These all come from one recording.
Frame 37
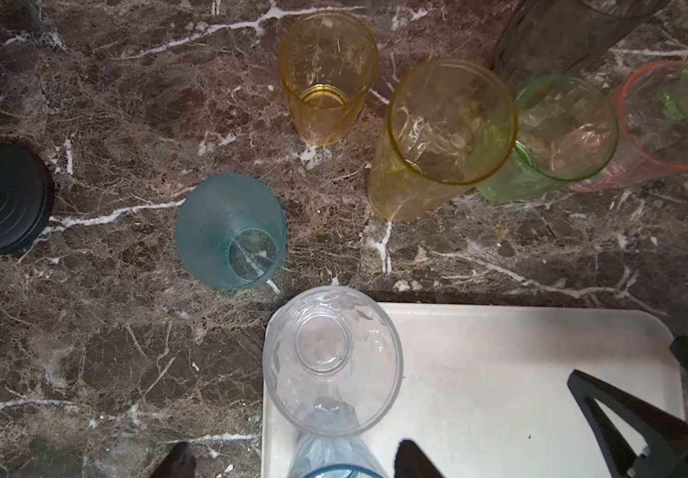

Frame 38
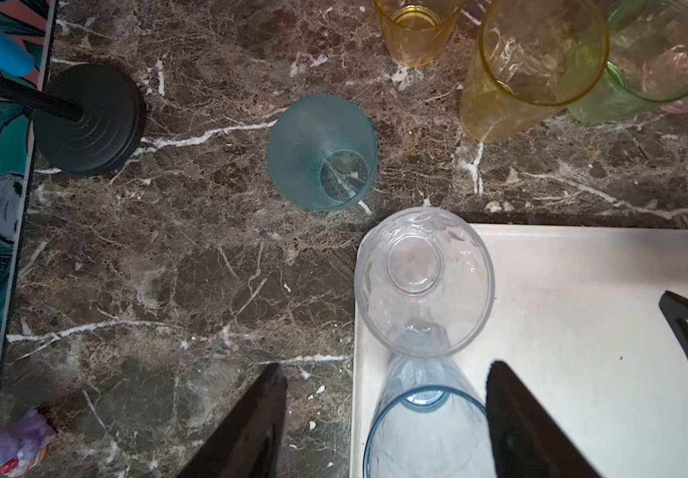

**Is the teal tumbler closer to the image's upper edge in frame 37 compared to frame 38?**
no

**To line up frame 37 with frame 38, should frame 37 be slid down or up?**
up

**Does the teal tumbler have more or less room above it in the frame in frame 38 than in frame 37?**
less

